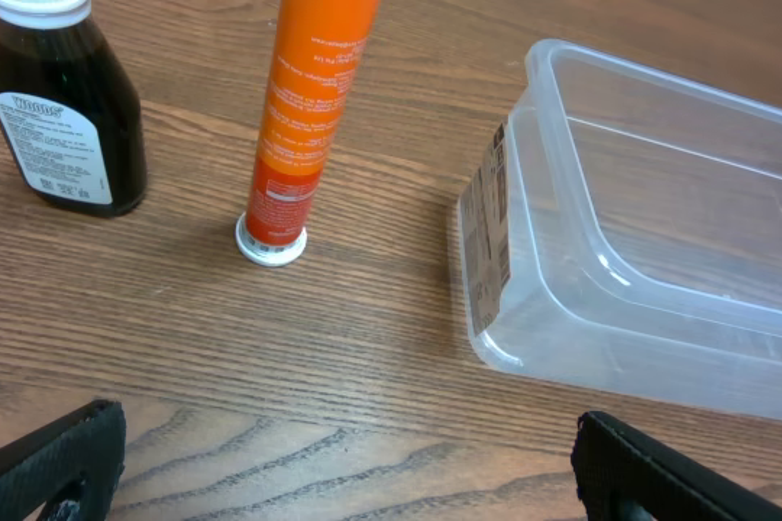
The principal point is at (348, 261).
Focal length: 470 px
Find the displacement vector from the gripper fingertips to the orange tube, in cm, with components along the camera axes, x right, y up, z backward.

(-0.5, 9.8, -3.3)

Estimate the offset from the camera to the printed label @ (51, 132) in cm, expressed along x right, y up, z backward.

(-10.8, 4.7, -17.0)

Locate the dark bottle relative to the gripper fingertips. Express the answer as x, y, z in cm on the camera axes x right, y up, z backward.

(-9.6, 9.0, -6.2)

